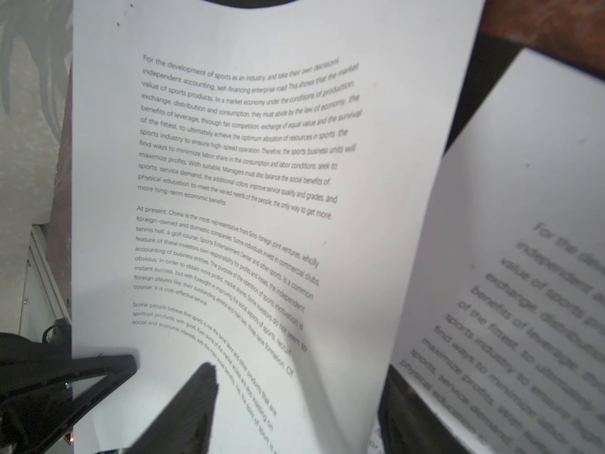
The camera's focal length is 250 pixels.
Operator: Let me check the distance from the spot at (489, 437) to the spot at (517, 275). Measure in centimetres. Number only.
Robot: 5.5
Operator: Depth estimate for the spot at (197, 218), please. Measure in centimetres. Number only.
Robot: 16.2
Operator: For the spot at (517, 275) and the spot at (127, 314), whose distance to the camera is larger?
Robot: spot at (127, 314)
Operator: What's the depth of the spot at (157, 110) in this frame in centimetres? Number only.
Robot: 15.6
